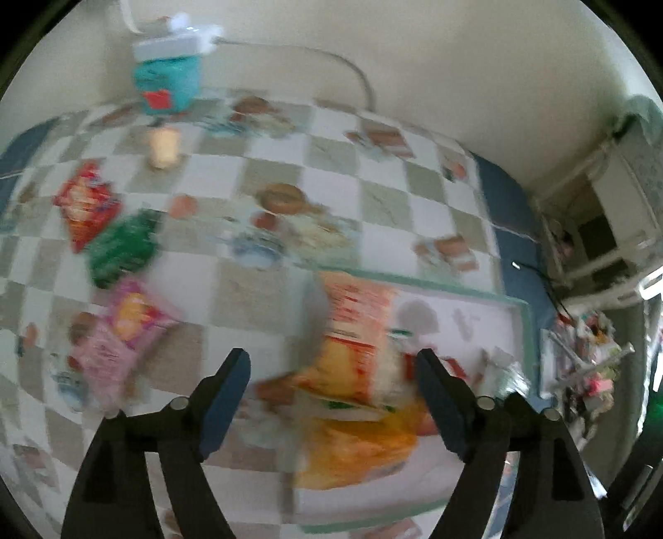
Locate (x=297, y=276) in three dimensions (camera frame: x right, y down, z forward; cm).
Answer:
(-3.0, -0.8, 22.6)

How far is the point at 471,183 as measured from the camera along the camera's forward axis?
1.139ft

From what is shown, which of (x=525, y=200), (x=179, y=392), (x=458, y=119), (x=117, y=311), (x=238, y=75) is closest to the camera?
(x=117, y=311)

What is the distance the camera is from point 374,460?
0.143 metres

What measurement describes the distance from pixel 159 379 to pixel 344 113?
1.287 ft

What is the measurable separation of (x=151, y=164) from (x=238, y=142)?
0.108 m

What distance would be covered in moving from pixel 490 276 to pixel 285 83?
404mm

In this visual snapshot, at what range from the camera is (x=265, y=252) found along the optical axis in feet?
0.736

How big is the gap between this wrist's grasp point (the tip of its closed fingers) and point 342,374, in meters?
0.032

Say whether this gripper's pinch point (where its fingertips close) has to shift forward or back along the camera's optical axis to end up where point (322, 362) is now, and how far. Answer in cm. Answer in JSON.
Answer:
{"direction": "forward", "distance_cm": 2.4}

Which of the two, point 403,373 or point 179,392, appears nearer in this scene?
point 179,392

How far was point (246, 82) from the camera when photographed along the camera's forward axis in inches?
10.86

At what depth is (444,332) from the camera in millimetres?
249

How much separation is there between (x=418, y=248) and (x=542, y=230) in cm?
38.2

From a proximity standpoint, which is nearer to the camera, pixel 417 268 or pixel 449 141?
pixel 417 268

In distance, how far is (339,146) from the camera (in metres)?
0.290

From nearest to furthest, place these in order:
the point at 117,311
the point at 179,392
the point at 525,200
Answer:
the point at 117,311
the point at 179,392
the point at 525,200

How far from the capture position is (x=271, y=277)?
0.720 feet

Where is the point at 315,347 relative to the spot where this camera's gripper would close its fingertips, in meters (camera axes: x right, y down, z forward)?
(-0.012, 0.018, 0.080)

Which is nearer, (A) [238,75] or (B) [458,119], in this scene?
(A) [238,75]

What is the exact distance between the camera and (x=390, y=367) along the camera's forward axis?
0.652 ft

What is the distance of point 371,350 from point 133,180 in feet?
0.978

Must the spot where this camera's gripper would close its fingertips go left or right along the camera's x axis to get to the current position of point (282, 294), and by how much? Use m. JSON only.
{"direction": "left", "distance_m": 0.041}

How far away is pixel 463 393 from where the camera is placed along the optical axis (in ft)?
0.245

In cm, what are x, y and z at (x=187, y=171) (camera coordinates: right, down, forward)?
(-15.6, -12.4, 22.6)

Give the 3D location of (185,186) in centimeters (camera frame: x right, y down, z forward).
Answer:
(-15.2, -10.3, 22.0)

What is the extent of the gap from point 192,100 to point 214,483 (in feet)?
1.520
